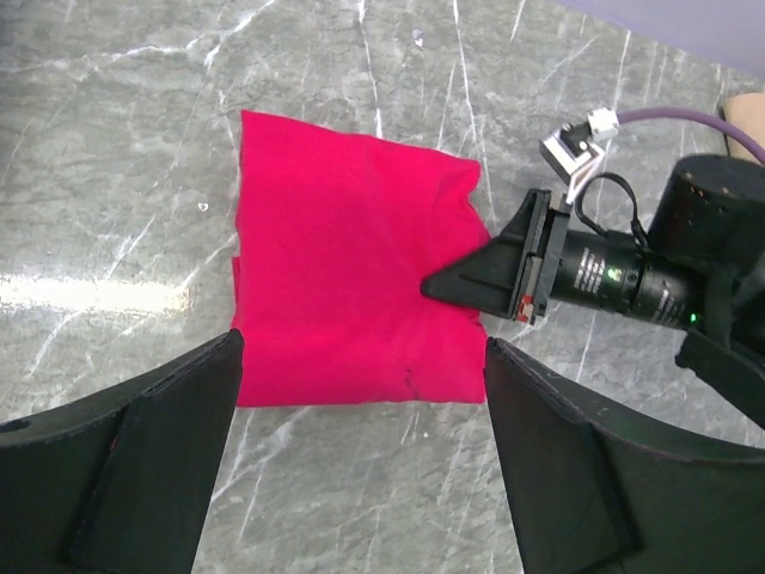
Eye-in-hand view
The red cloth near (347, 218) lies to the gripper's left.
Depth-wise, along the approach, the red cloth lies in front of the fingers by 20 centimeters.
